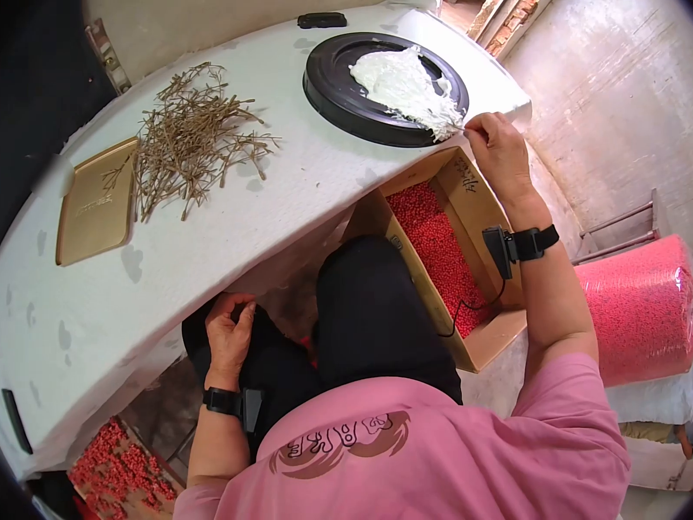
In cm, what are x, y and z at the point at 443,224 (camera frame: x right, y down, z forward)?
(27.4, -10.1, 71.3)

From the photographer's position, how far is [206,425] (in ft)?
0.901

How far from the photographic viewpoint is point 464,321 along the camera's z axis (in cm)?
68.1

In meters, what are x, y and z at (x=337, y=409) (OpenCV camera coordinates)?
(-0.012, 0.174, 0.275)

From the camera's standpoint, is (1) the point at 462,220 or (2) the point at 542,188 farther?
(2) the point at 542,188

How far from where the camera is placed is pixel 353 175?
0.335m

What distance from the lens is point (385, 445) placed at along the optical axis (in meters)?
0.187

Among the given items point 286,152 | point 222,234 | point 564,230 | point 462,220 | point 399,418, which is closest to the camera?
point 399,418

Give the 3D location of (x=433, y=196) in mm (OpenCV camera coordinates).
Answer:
(246, -181, 714)

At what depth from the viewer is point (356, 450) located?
0.193 m

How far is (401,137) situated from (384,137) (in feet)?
0.084

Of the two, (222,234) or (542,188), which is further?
(542,188)

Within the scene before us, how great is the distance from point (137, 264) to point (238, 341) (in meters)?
0.180

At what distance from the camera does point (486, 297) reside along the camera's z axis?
664 millimetres

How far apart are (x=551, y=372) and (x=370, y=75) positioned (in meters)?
0.470

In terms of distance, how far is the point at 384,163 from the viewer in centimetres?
34.8

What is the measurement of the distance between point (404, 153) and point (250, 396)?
0.414 m

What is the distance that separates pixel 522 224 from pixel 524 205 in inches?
0.86

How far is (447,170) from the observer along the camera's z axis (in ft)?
2.045

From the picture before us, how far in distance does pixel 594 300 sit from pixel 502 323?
1.953 ft

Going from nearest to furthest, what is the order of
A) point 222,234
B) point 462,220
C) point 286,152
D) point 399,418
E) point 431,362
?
point 399,418
point 222,234
point 286,152
point 431,362
point 462,220

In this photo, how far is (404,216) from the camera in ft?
2.180

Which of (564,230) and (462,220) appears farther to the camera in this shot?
(564,230)
